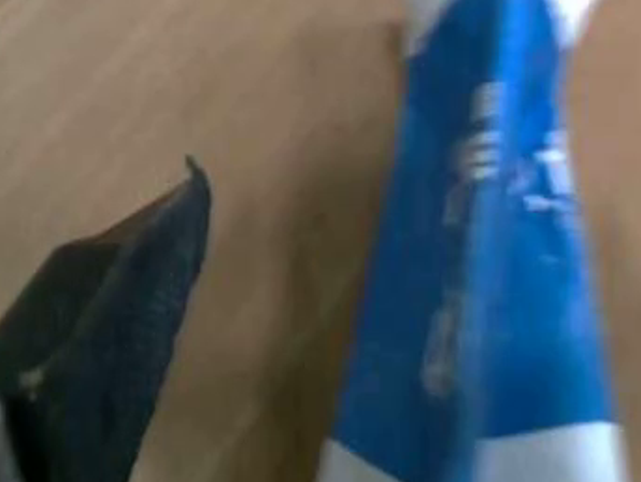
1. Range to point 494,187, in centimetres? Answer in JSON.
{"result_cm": 12.9}
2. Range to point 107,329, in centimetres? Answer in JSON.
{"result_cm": 8.6}
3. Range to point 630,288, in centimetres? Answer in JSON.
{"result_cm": 16.6}
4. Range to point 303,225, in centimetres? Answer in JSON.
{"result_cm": 19.0}
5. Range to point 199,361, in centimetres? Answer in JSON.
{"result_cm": 18.4}
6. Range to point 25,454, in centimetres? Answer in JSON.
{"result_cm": 7.6}
